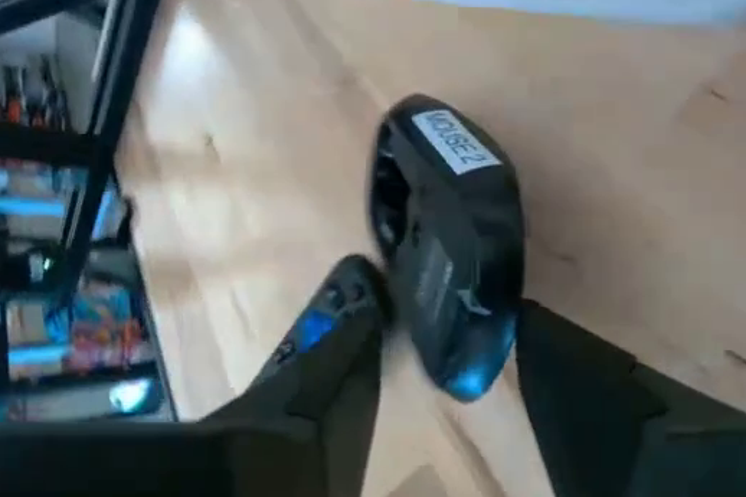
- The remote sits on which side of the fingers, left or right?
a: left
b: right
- a
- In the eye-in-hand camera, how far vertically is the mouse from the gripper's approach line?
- Up 1.0 cm.
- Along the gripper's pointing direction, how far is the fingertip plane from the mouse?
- 1.4 cm.
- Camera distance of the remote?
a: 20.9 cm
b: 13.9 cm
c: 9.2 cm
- a
